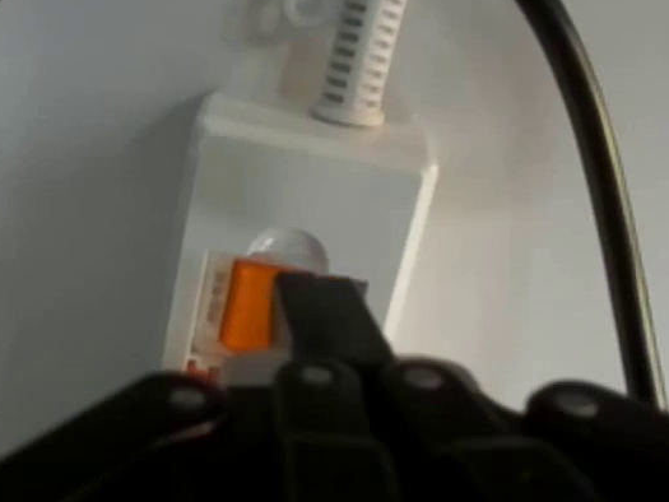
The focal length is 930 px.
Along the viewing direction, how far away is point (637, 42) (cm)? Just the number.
21.5
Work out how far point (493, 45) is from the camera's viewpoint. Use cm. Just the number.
21.4
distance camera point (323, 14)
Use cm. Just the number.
20.0
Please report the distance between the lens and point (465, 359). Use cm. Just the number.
23.7
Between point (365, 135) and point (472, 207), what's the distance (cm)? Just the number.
4.3
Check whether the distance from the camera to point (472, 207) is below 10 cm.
No.
